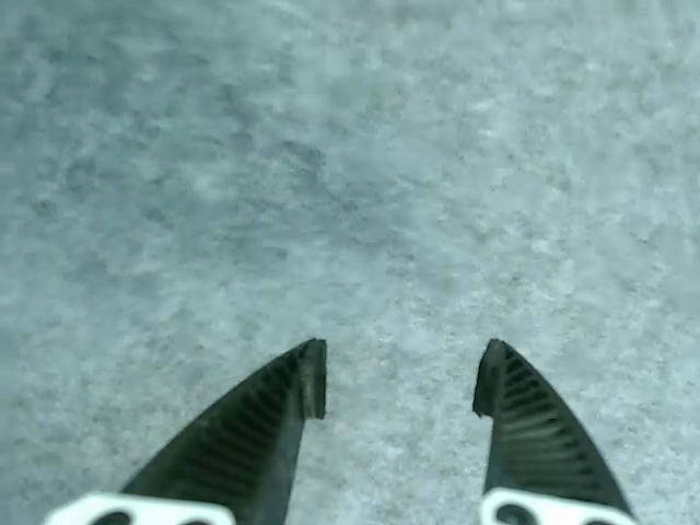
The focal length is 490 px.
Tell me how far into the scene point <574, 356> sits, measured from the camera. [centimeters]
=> About 15.7 cm
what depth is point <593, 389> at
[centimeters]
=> About 16.0 cm
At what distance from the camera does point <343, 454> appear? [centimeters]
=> About 16.1 cm
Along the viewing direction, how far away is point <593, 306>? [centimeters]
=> About 15.4 cm
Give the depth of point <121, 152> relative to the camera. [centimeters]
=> About 14.3 cm
